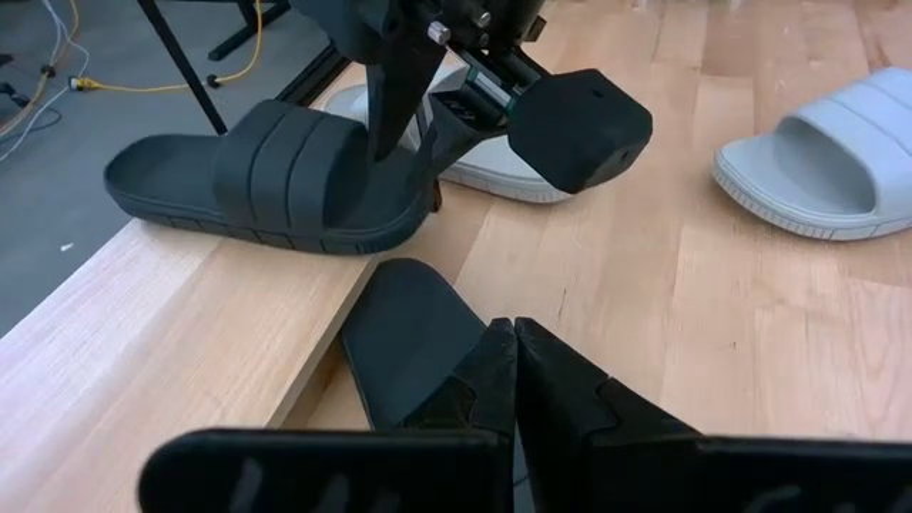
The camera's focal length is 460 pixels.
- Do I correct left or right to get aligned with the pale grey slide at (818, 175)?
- right
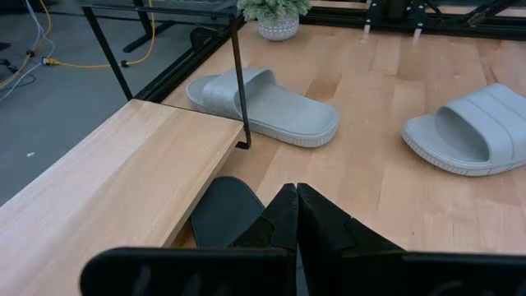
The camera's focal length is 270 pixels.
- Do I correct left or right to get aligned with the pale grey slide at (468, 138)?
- right
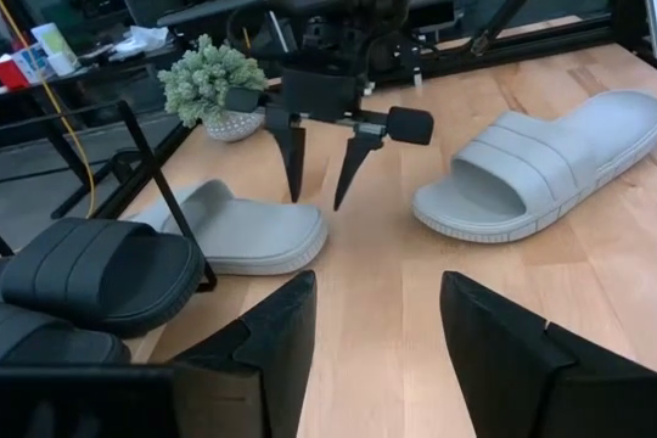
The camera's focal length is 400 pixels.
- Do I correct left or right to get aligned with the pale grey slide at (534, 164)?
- right
